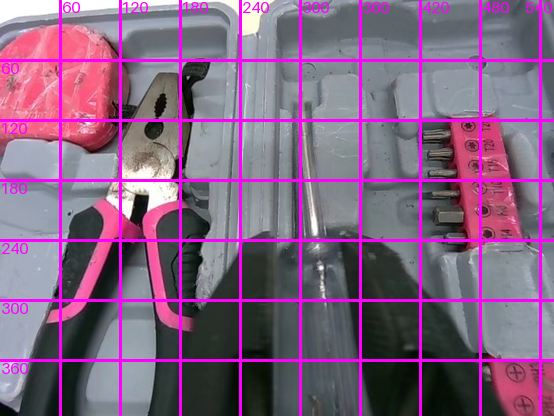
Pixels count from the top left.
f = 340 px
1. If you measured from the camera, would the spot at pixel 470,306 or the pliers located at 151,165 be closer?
The spot at pixel 470,306.
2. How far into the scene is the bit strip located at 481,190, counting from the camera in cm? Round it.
~11 cm.
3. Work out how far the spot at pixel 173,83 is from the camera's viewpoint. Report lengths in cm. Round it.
~14 cm.
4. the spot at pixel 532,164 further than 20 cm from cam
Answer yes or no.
No.
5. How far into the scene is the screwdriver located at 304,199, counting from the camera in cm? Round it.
~11 cm.
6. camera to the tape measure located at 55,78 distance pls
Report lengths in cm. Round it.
~14 cm.
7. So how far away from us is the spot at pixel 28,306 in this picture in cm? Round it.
~11 cm.
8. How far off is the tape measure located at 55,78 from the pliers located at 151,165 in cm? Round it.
~6 cm.
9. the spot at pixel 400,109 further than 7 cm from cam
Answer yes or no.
Yes.
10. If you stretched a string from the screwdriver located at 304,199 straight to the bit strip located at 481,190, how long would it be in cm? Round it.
~6 cm.
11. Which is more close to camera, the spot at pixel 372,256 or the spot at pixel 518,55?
The spot at pixel 372,256.
